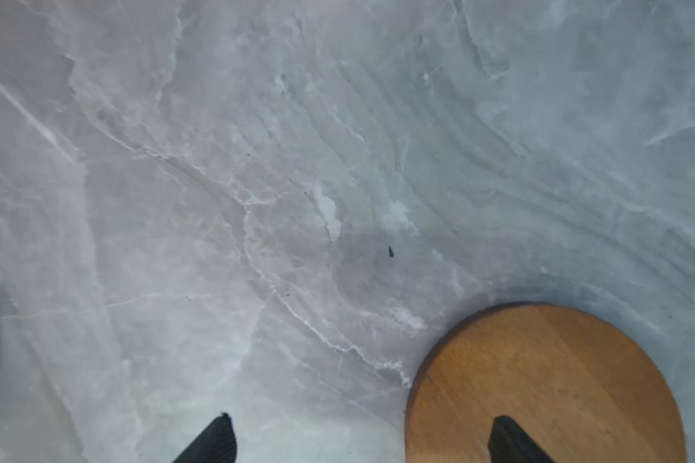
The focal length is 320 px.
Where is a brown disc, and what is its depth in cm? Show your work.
Location: (541, 365)
Opposite edges: (406, 424), (681, 424)
Size in pixels = 681 - 406 = 275 px
Physical size ≈ 10.9 cm
Depth = focal length × physical size / size in pixels = 320 × 10.9 / 275 = 12.7 cm
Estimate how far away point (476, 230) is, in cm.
14.3
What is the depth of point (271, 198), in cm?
14.7
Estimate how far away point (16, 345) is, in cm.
15.0
